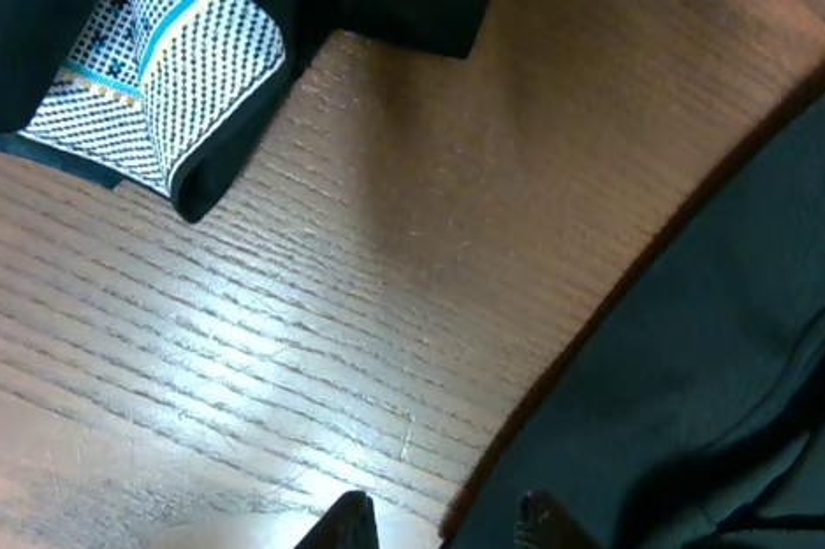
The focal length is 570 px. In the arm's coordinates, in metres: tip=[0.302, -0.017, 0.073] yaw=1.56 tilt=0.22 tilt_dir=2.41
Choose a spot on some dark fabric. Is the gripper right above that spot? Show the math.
Dark fabric: at (762, 439)
Spot straight below the gripper: (404, 347)
Offset right in the picture: about 0.118 m
Offset up in the picture: about -0.033 m
Picture right, in the arm's axes = (cos(yaw), sin(yaw)) = (cos(1.56), sin(1.56)) = (0.011, 1.000)
Picture up, in the arm's axes = (-sin(yaw), cos(yaw)) = (-1.000, 0.011)
Move = offset right * picture right + offset up * picture up = 0.118 * (0.011, 1.000) + (-0.033) * (-1.000, 0.011) = (0.034, 0.118) m
New position = tip + move = (0.302, -0.017) + (0.034, 0.118) = (0.336, 0.101) m
Distance to move = sqrt(0.034^2 + 0.118^2) = 0.123 m
Lined up (within 0.02 m)? 0.123 >= 0.02, so no
